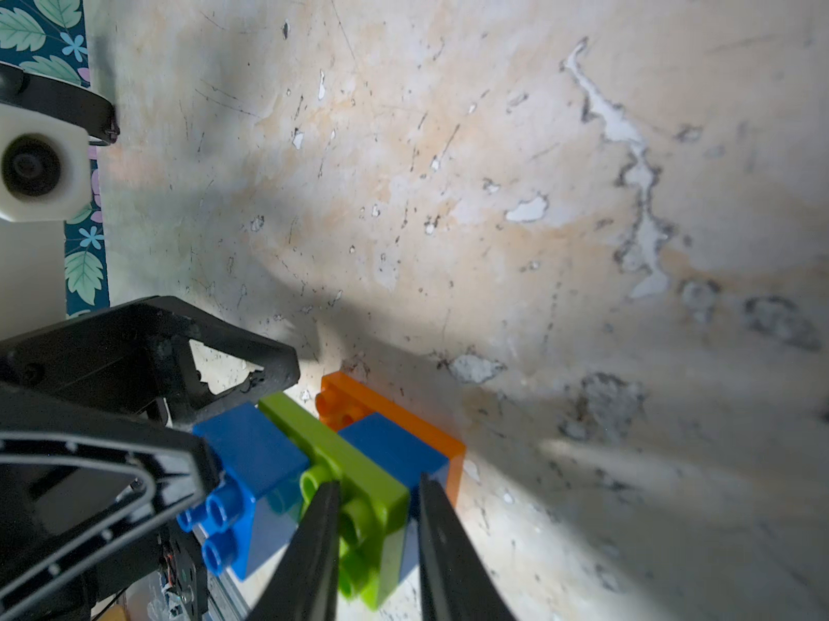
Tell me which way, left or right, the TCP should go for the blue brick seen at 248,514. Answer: left
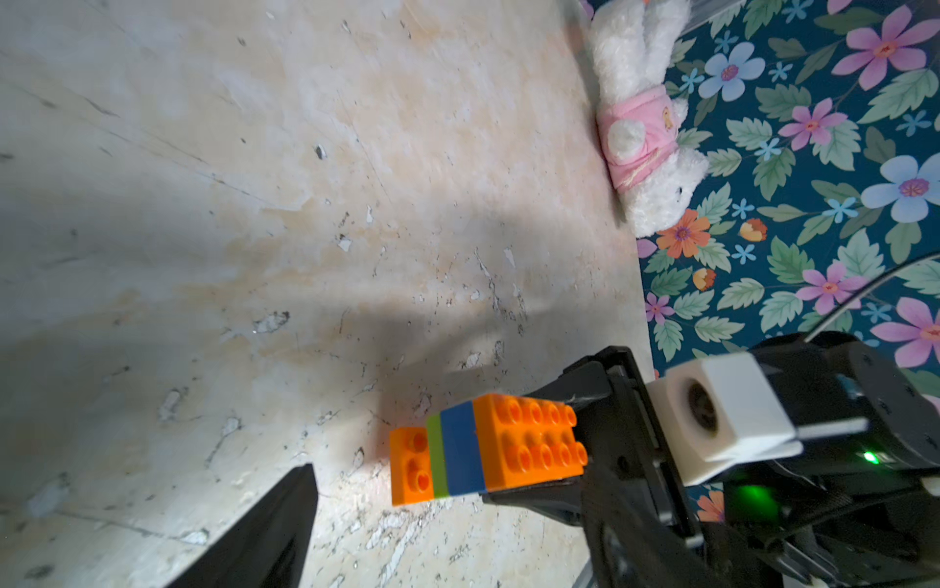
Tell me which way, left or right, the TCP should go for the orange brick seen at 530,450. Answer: right
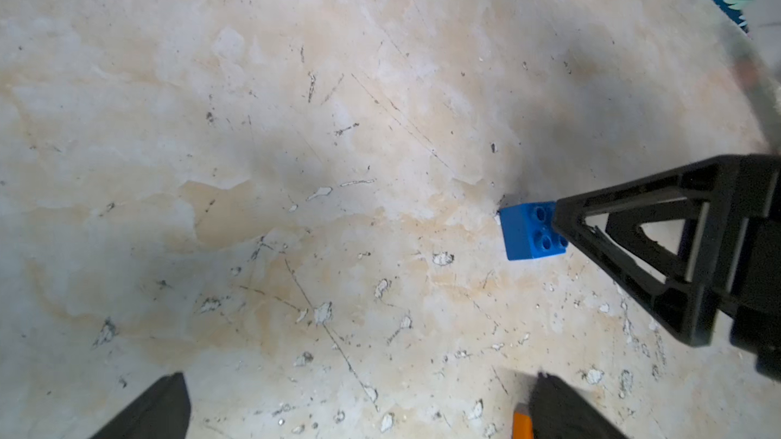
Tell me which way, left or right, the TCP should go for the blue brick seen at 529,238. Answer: right
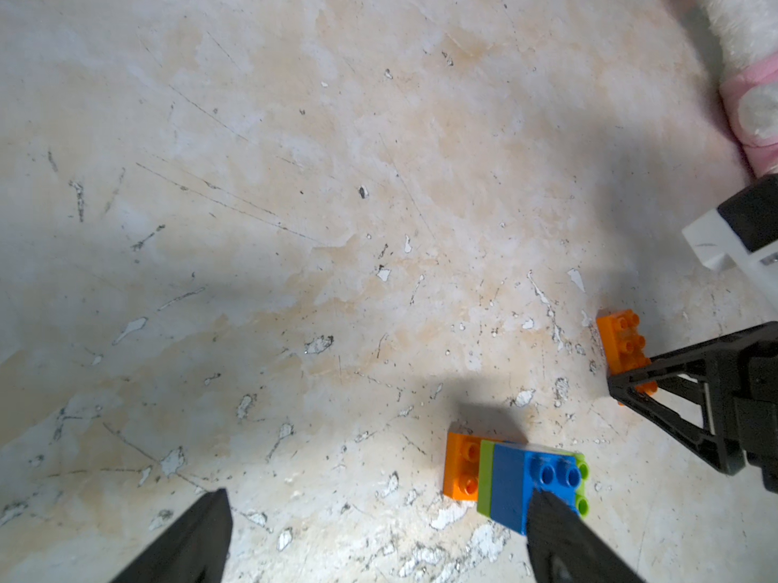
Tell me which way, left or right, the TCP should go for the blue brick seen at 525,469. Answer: right
